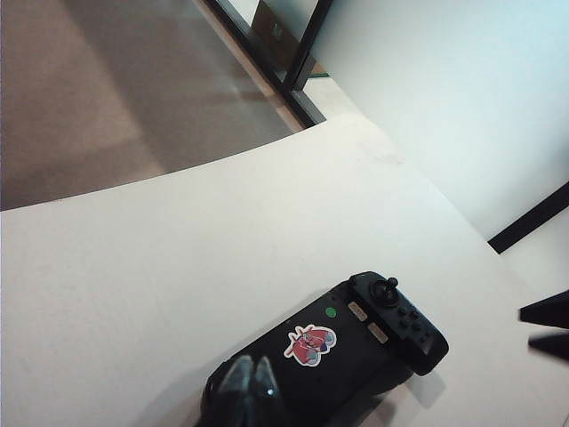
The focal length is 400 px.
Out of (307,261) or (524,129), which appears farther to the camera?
(524,129)

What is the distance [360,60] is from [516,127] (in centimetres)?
61.7

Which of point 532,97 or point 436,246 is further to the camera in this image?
point 532,97

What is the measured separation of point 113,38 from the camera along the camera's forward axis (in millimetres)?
1679

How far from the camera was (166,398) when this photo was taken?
303 millimetres

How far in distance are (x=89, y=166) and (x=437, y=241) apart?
1123 mm

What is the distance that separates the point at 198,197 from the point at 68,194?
0.948 m

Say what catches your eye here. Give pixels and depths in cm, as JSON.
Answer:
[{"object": "desk", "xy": [178, 266], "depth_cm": 37.1}, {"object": "remote", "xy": [356, 356], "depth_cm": 34.4}, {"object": "red sticker", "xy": [308, 342], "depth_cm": 33.6}]

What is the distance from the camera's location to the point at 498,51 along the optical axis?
109.3 cm

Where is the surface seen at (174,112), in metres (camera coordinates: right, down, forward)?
(-0.454, -0.396, 1.566)

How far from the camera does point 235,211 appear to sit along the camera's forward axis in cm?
43.5

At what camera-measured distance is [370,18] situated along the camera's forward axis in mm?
1406

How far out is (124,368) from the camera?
11.98 inches

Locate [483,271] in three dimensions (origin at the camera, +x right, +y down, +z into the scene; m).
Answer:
(0.252, 0.075, 0.536)

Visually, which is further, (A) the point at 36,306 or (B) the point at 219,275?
(B) the point at 219,275

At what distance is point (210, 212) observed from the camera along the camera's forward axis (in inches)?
16.58

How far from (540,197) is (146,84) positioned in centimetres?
142.0

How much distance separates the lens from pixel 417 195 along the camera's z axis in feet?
1.894
